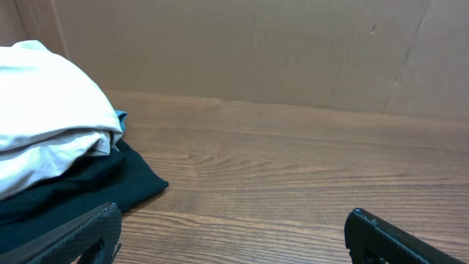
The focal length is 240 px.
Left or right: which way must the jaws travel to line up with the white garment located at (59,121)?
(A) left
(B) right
A
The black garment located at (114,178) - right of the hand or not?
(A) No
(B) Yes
A
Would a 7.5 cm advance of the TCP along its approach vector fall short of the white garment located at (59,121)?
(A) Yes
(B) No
A
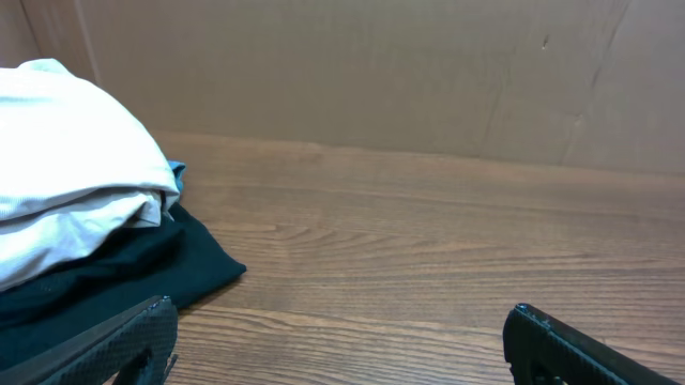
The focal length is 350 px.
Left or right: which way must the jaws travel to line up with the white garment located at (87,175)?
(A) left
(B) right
A
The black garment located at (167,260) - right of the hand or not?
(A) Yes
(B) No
B
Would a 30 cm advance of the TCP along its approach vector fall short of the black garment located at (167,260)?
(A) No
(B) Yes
A
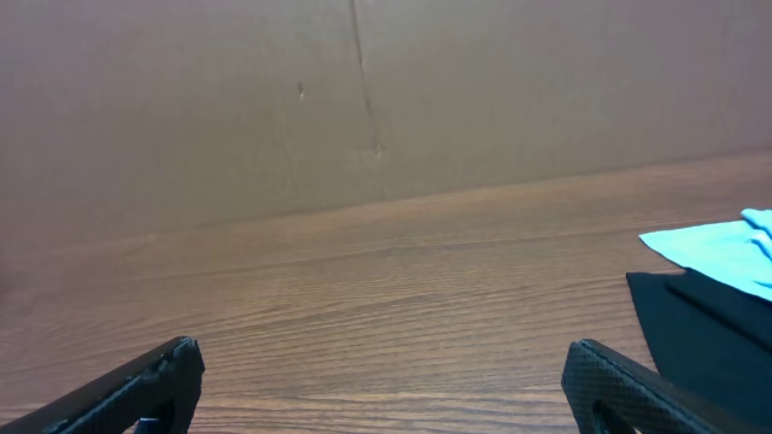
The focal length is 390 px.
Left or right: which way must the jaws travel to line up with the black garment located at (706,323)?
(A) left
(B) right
B
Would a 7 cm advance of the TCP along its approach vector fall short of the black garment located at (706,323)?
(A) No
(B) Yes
B
